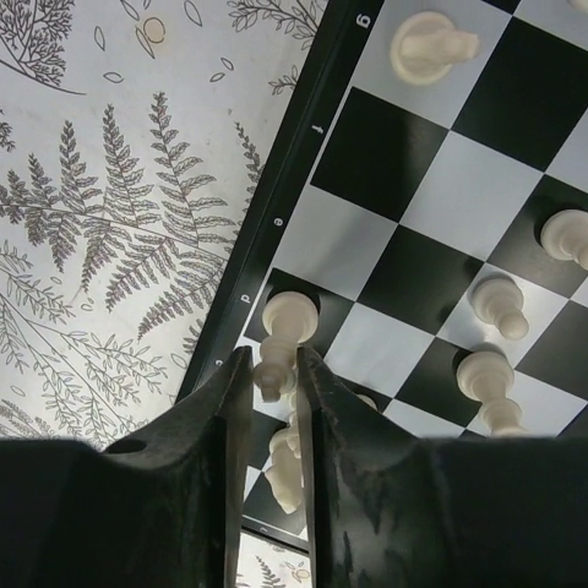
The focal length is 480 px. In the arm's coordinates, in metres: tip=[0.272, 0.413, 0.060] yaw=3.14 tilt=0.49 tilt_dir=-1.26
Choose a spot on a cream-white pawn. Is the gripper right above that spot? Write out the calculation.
Cream-white pawn: pixel (570, 233)
Going straight down, the gripper lands at: (271, 361)
Offset right in the picture ≈ 0.088 m
Offset up in the picture ≈ 0.038 m
Picture right, in the arm's axes = (cos(yaw), sin(yaw)) = (cos(3.14), sin(3.14)) = (-1.000, 0.002)
Picture up, in the arm's axes = (-sin(yaw), cos(yaw)) = (-0.002, -1.000)
Move = offset right × picture right + offset up × picture up = 0.088 × (-1.000, 0.002) + 0.038 × (-0.002, -1.000) = (-0.088, -0.038) m
Goal = tip + move = (0.272, 0.413) + (-0.088, -0.038) = (0.184, 0.375) m
Length of the move = √((-0.088)² + (-0.038)²) = 0.096 m
Lined up (within 0.02 m)? 0.096 ≥ 0.02, so no
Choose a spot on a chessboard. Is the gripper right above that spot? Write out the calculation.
Chessboard: pixel (403, 195)
Going straight down, the gripper lands at: (271, 361)
Offset right in the picture ≈ 0.038 m
Offset up in the picture ≈ 0.047 m
Picture right, in the arm's axes = (cos(yaw), sin(yaw)) = (cos(3.14), sin(3.14)) = (-1.000, 0.002)
Picture up, in the arm's axes = (-sin(yaw), cos(yaw)) = (-0.002, -1.000)
Move = offset right × picture right + offset up × picture up = 0.038 × (-1.000, 0.002) + 0.047 × (-0.002, -1.000) = (-0.038, -0.047) m
Goal = tip + move = (0.272, 0.413) + (-0.038, -0.047) = (0.234, 0.366) m
Length of the move = √((-0.038)² + (-0.047)²) = 0.060 m
Lined up (within 0.02 m)? 0.060 ≥ 0.02, so no
